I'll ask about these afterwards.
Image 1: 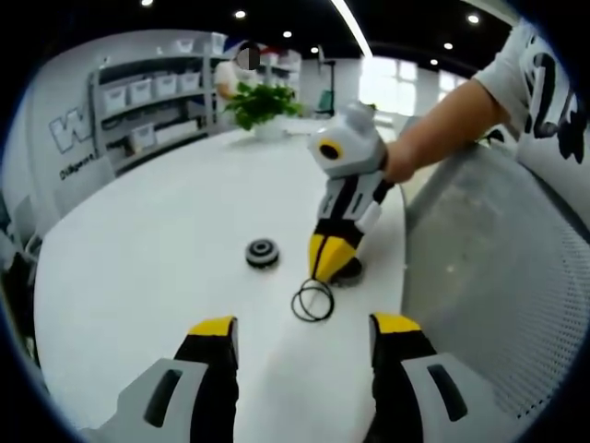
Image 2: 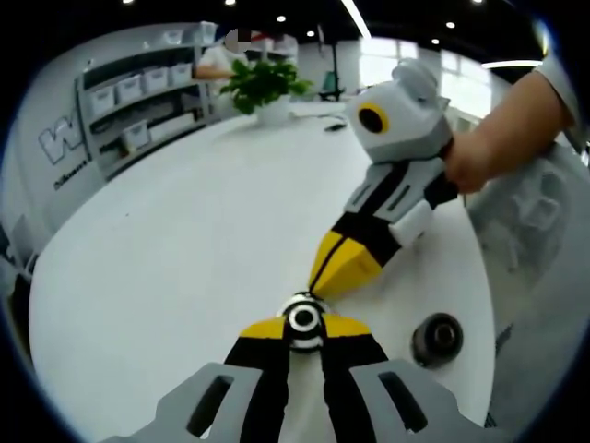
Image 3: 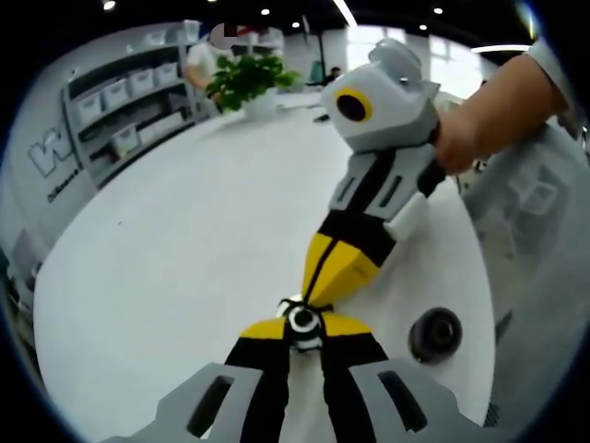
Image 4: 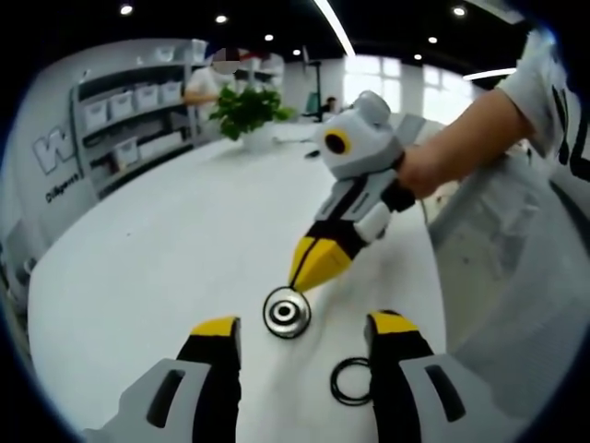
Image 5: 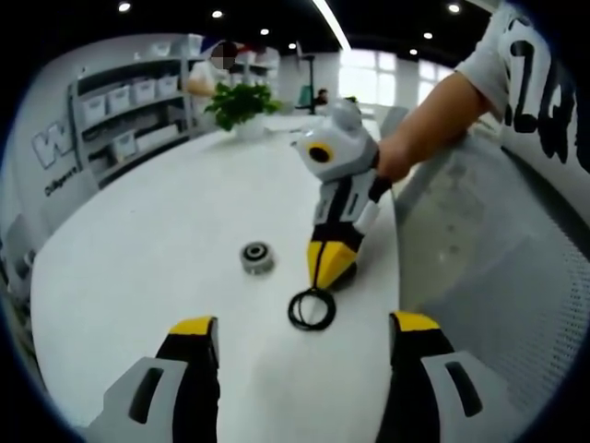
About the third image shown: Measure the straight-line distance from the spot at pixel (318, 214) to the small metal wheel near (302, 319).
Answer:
I'd say 129 mm.
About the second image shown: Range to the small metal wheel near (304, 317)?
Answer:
I'd estimate 123 mm.
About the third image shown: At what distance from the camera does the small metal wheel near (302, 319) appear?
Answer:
Approximately 125 mm.
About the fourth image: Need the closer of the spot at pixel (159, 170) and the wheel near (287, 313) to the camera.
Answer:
Going with the wheel near (287, 313).
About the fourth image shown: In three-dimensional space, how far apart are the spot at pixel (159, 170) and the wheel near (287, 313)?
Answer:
That's roughly 980 mm.
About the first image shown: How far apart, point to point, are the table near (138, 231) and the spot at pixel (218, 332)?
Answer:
The distance is about 362 mm.
